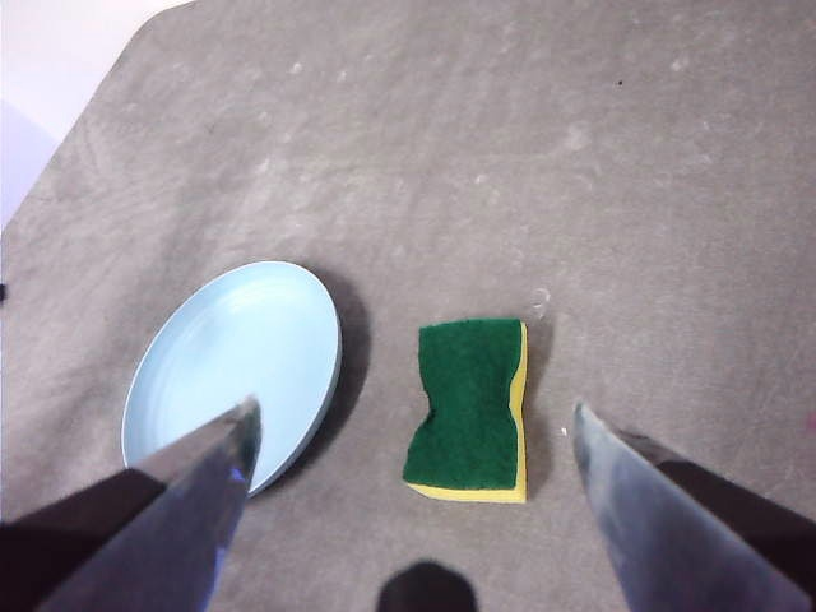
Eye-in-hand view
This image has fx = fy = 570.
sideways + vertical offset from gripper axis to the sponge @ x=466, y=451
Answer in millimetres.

27 millimetres right, 117 millimetres down

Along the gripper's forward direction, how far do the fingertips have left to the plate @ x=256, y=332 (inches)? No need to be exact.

Roughly 13 inches

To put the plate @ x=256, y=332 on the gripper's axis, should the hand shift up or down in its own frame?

Down

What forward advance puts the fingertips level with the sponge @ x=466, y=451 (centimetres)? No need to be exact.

Roughly 15 centimetres

